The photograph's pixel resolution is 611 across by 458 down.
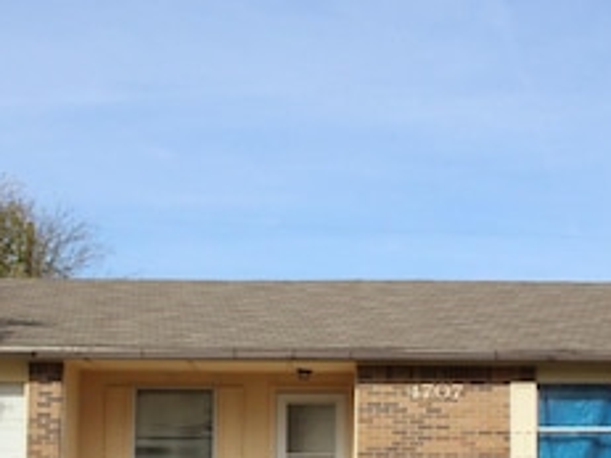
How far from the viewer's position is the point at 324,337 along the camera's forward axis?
742 inches

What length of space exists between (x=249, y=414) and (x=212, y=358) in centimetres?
160

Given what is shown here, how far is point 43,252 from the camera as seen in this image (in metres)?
43.3

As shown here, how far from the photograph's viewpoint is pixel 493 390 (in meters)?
18.2

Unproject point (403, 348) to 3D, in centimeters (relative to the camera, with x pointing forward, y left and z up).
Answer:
(1823, -121, -148)

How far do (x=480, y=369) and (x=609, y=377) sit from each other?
164cm

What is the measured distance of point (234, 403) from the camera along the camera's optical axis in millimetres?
19553

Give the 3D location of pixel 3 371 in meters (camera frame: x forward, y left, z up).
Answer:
(18.54, 3.83, -1.81)

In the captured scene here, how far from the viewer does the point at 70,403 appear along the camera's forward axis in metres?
18.7

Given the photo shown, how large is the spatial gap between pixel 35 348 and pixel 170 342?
1.69 meters

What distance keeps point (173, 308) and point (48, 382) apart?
2915mm

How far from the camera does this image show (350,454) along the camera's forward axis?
63.8 ft

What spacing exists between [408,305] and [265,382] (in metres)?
2.60

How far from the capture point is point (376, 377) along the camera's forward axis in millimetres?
18213

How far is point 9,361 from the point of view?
18.5 m

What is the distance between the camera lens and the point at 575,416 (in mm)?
18325

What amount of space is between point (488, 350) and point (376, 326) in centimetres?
194

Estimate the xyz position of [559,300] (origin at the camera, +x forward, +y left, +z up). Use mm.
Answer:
(21230, -3641, -1033)
